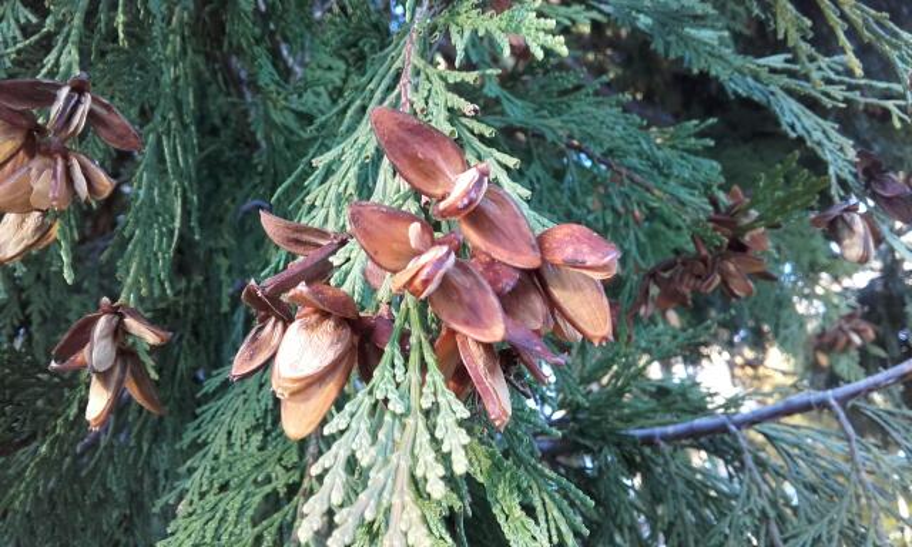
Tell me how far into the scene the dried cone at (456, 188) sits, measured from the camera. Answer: About 17.7 centimetres
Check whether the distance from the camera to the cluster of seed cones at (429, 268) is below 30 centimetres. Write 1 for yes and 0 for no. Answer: 1
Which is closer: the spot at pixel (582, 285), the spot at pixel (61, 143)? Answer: The spot at pixel (582, 285)
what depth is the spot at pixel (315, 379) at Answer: About 18.0 centimetres
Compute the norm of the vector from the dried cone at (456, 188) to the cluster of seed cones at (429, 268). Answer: About 1.6 centimetres
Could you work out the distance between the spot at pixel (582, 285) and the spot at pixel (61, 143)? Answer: About 11.2 centimetres
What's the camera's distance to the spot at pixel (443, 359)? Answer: About 18.7 centimetres
